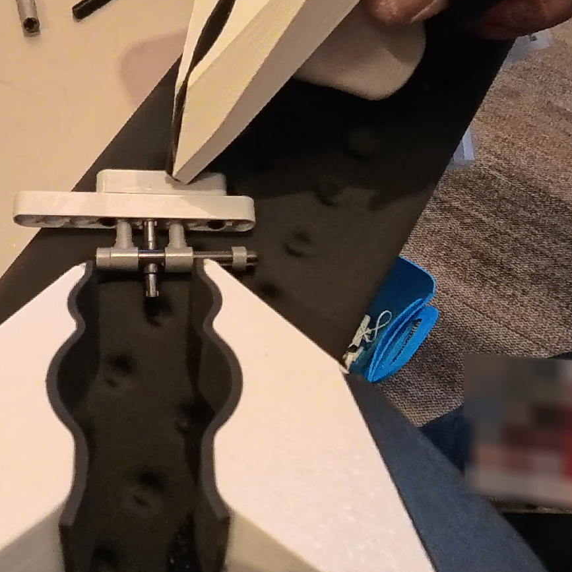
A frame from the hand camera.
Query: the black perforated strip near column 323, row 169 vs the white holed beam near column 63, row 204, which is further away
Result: the black perforated strip
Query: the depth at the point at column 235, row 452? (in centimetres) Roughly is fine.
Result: roughly 8 cm
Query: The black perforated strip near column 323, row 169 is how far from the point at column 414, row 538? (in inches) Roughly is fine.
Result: roughly 5 in
